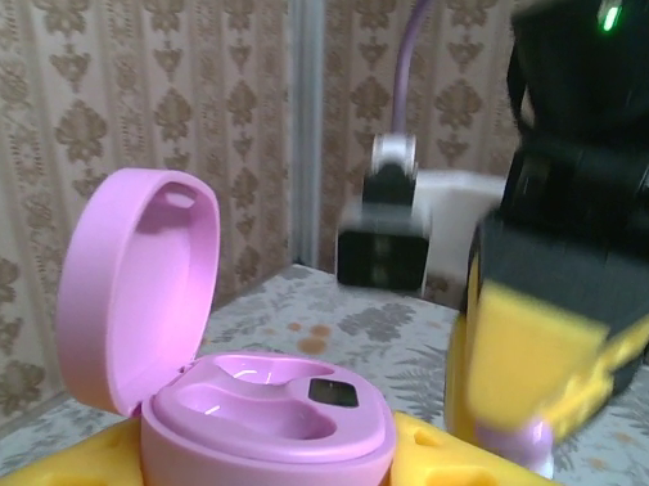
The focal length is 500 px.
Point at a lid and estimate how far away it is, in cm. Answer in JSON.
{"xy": [134, 286], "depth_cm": 9.1}
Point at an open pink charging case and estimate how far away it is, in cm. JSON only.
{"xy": [265, 462], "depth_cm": 6.0}
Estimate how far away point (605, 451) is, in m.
0.497
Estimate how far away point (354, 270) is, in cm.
24.0
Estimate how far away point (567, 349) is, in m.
0.137
